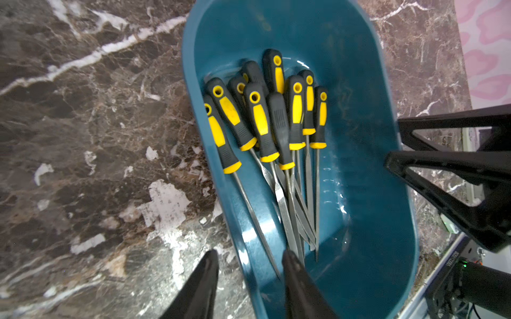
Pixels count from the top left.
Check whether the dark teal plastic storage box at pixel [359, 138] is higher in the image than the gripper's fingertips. yes
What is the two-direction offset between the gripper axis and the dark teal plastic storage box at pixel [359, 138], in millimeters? right: 110, up: 24
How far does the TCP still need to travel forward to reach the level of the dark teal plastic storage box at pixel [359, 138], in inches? 4.2
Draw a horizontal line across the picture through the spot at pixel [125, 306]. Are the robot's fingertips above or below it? above
